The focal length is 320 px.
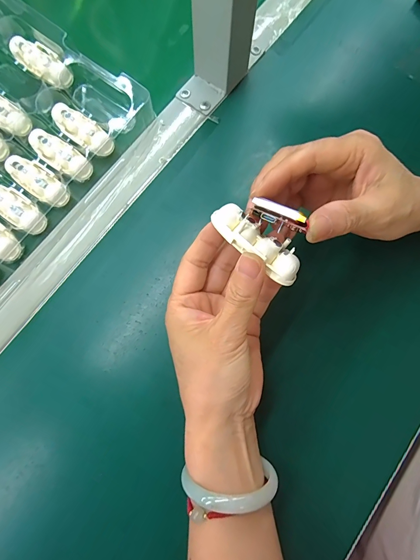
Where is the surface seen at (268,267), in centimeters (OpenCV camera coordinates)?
(3.5, -0.8, 18.7)

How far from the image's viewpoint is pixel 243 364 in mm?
190

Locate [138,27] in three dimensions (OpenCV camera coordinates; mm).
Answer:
(-90, -318, 397)

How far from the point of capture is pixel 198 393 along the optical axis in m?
0.190

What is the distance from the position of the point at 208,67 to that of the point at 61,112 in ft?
0.470

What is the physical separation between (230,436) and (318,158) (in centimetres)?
17.8

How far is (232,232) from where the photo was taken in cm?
19.1

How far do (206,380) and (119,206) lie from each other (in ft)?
0.582

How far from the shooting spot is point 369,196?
193 millimetres

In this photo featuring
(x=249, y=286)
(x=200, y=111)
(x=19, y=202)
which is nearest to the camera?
(x=249, y=286)

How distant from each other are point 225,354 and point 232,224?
0.079 meters

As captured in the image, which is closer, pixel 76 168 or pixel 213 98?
pixel 76 168

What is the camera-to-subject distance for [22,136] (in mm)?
292

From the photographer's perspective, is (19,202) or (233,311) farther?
(19,202)

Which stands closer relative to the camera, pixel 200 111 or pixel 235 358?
pixel 235 358

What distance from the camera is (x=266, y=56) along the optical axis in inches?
12.75

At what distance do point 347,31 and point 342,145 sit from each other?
9.16 inches

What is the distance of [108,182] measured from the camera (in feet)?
0.954

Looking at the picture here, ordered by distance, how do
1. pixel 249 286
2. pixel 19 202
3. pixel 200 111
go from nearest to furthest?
pixel 249 286 → pixel 19 202 → pixel 200 111

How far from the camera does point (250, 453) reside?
20.4 cm

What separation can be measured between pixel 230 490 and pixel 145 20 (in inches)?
19.64

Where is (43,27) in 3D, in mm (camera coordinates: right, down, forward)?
(-150, -226, 283)

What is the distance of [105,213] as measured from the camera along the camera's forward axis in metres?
0.282
